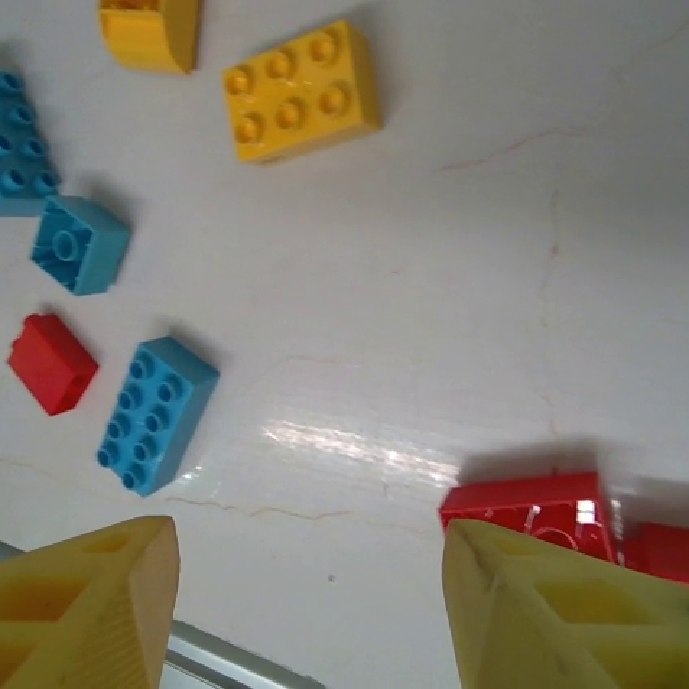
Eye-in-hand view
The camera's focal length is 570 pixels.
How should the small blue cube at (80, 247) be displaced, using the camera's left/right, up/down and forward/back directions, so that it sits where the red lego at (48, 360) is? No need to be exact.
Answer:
left by 1in, down by 2in, forward by 1in
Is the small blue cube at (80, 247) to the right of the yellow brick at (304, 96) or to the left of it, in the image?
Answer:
left
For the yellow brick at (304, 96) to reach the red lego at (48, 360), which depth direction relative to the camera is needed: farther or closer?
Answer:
farther
